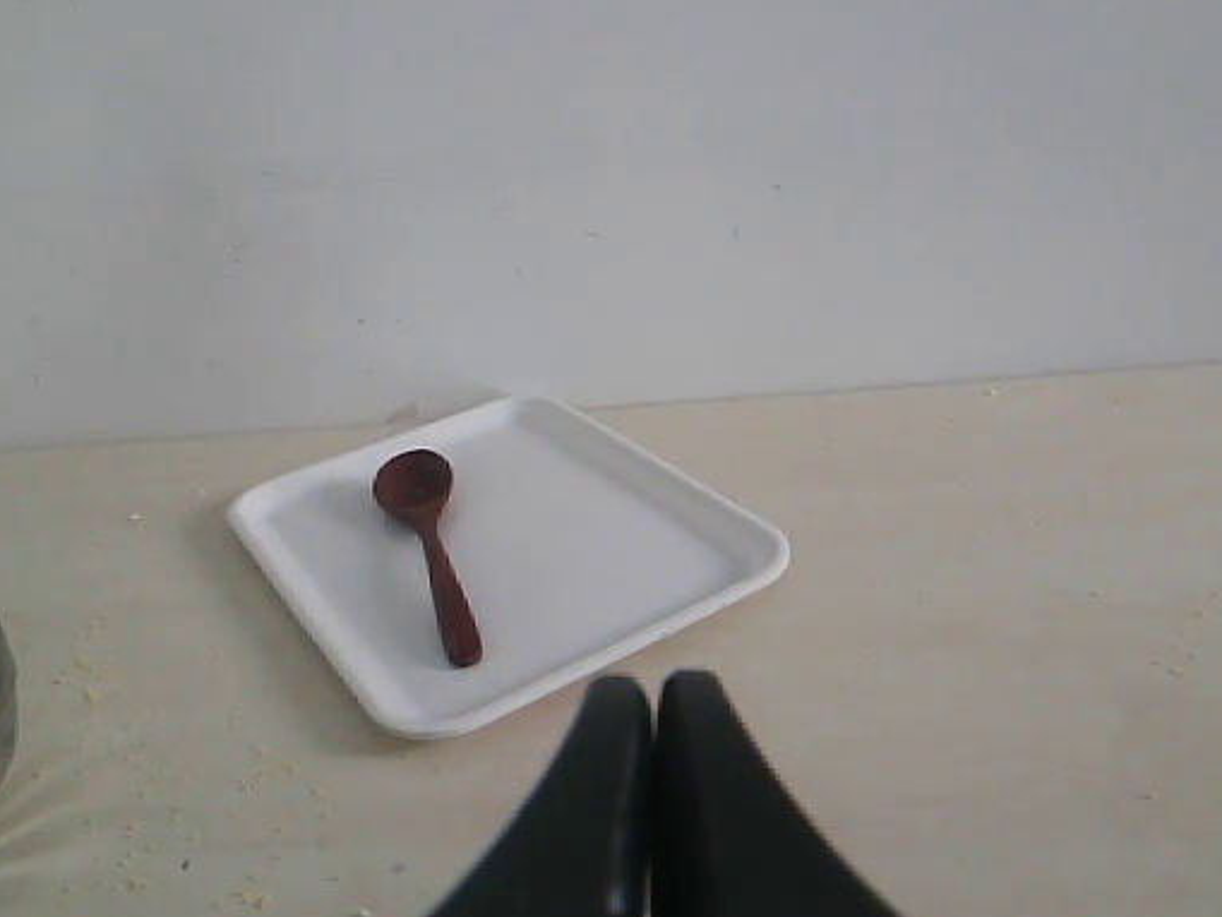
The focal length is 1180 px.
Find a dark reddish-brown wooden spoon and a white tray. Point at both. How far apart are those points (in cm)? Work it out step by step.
Dark reddish-brown wooden spoon: pixel (411, 490), depth ≈ 60.2 cm
White tray: pixel (594, 550), depth ≈ 55.5 cm
Difference across the image ≈ 9.9 cm
Depth difference = 60.2 - 55.5 = 4.7 cm
Distance = √(difference across the image² + depth difference²) = √(9.9² + 4.7²) = 11.0 cm
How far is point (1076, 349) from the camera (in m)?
0.68
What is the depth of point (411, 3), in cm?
59.8
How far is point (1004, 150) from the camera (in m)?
0.62
